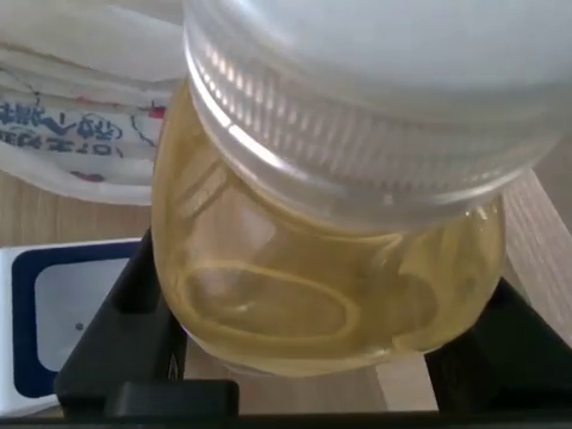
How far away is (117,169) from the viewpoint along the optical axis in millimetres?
348

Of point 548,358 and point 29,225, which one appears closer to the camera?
point 548,358

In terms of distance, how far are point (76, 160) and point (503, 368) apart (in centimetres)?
34.7

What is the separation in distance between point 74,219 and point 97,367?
277 millimetres

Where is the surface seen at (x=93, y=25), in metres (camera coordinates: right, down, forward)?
(-0.185, -0.182, 0.360)

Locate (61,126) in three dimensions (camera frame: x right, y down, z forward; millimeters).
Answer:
(-200, -78, 332)

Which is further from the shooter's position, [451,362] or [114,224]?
[114,224]

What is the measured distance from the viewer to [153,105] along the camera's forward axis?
40.2 centimetres

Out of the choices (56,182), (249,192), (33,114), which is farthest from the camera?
(33,114)

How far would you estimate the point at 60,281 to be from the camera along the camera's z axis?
0.227 metres

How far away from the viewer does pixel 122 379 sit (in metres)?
0.066

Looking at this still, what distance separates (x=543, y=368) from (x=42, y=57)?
0.420 m

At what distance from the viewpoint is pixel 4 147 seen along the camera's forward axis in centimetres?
24.9

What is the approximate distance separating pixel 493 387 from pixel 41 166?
292 mm

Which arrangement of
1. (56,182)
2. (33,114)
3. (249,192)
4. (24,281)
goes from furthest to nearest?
(33,114), (56,182), (24,281), (249,192)

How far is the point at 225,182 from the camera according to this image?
0.227 feet

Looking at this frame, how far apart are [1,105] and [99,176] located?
97 millimetres

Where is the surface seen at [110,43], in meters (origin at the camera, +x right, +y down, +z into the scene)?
(-0.174, -0.170, 0.373)

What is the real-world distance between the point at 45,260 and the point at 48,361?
0.059m

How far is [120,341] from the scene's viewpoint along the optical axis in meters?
0.073

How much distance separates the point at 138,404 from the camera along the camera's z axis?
61mm

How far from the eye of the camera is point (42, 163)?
0.876 feet
